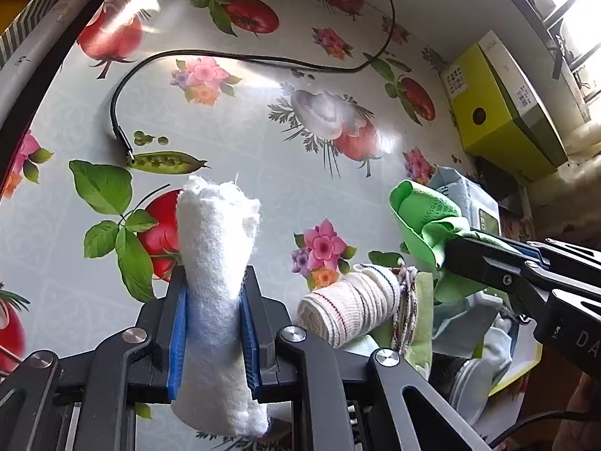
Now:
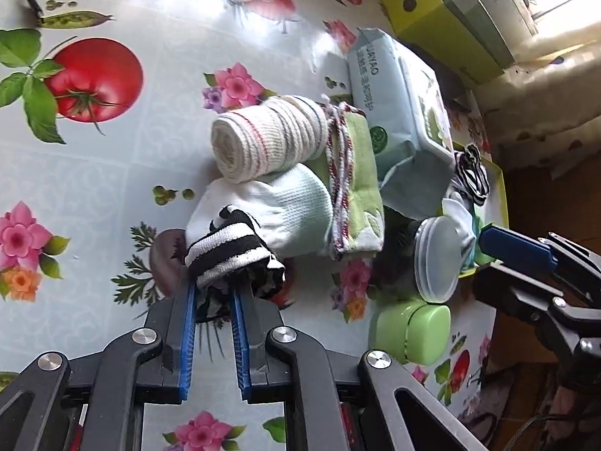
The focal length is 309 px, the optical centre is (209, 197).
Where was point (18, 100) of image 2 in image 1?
[111, 253]
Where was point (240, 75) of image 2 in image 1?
[326, 233]
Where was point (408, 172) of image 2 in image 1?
[460, 321]
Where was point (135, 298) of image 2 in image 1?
[214, 435]
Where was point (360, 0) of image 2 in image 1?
[434, 114]
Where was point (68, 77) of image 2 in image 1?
[163, 235]
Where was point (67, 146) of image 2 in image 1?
hidden
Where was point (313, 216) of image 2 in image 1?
hidden
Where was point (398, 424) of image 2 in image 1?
on the gripper
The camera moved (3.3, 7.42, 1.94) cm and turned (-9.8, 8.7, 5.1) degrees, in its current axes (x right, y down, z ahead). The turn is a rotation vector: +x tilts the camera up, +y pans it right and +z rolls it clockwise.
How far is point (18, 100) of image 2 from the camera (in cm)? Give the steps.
Same point in image 1: (111, 253)
Lens distortion: too large to triangulate
Depth ≈ 16.5 cm
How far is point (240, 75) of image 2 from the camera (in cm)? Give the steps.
Same point in image 1: (326, 233)
Lens distortion: too large to triangulate
Depth ≈ 22.3 cm
